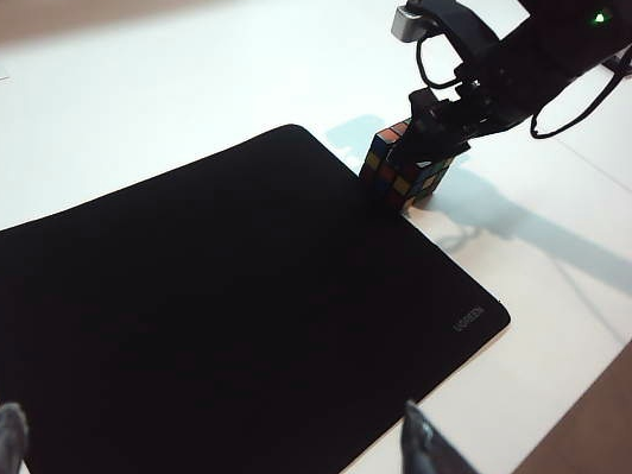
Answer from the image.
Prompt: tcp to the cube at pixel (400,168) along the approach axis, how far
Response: 38.2 cm.

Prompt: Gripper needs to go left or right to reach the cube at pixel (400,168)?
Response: Right.

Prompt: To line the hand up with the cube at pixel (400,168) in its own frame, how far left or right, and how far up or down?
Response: Right 13.1 cm / down 12.3 cm.

